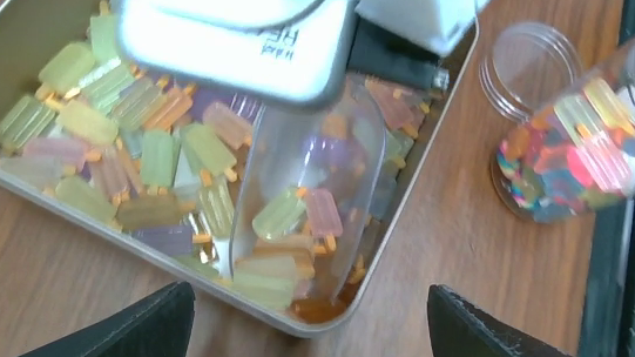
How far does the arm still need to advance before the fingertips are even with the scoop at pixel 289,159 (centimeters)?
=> 10.7 cm
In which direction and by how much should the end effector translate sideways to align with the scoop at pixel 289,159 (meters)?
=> left by 0.016 m
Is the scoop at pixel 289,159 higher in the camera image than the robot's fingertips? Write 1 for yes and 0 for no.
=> 1
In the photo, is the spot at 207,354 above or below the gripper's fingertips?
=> below
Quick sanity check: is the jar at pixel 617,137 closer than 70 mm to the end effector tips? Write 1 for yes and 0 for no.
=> 0
